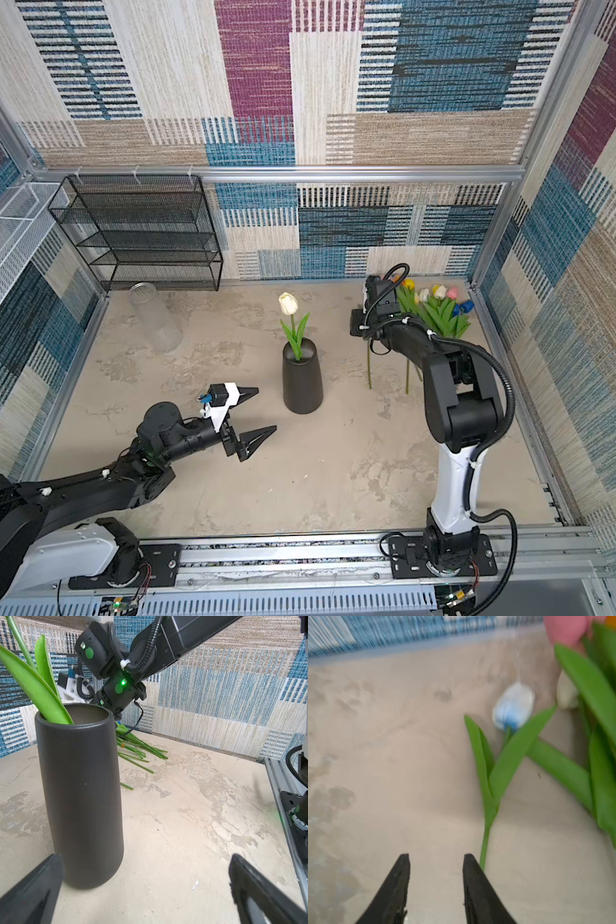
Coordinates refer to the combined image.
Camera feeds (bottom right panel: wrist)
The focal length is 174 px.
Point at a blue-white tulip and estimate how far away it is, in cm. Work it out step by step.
Pixel: (512, 706)
Endpoints: (501, 730), (527, 685)
Size in the image = √((527 − 501)² + (730 − 685)²) = 52 px
True size ≈ 5.1 cm
Distance from the camera = focal length × true size ÷ size in the image = 174 × 5.1 ÷ 52 = 17.1 cm
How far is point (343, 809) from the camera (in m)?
0.197
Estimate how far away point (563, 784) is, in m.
0.153
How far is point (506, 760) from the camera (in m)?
0.151
